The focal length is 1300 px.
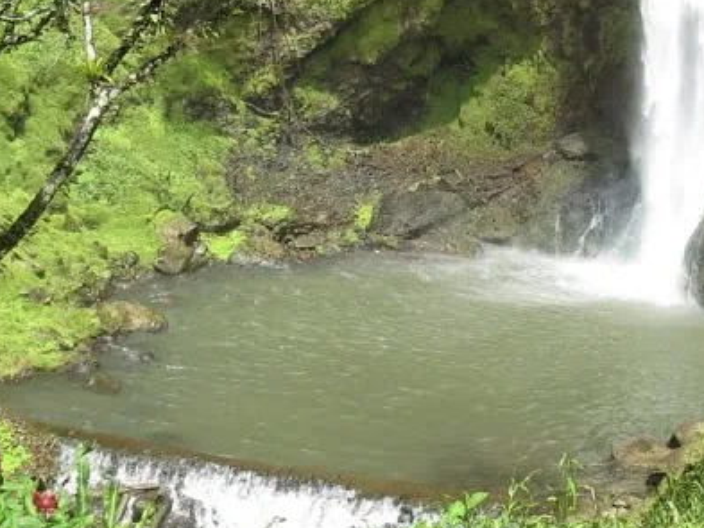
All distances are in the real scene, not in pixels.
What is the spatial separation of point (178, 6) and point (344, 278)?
1145 centimetres

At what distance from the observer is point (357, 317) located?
52.0 ft

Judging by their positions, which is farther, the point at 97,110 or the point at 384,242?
the point at 384,242

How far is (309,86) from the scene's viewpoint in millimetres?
23813

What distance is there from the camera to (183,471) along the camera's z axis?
33.9 feet

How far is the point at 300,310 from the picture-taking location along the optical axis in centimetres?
1633

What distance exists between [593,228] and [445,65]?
5.15 meters

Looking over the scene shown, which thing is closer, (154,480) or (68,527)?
(68,527)

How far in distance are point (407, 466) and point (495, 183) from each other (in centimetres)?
1209

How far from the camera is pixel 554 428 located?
37.4 feet

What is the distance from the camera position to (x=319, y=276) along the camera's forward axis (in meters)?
18.5

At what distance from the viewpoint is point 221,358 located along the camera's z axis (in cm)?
1406

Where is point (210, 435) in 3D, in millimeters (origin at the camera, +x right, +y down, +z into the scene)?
(-1222, 1482, 11556)

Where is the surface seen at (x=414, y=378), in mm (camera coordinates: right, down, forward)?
(637, 1133, 13101)

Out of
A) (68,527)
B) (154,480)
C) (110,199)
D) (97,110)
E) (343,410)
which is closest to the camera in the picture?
(68,527)

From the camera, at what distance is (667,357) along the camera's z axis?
44.8 feet

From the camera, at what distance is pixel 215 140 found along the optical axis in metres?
23.4

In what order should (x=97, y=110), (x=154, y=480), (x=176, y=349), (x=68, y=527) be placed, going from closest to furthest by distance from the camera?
(x=68, y=527)
(x=97, y=110)
(x=154, y=480)
(x=176, y=349)

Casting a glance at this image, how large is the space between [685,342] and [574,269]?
193 inches

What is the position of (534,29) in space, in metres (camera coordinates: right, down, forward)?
(3.25, -4.17, 22.65)

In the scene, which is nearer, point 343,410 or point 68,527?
point 68,527

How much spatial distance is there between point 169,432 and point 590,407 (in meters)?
3.80

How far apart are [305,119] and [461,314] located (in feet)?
28.7
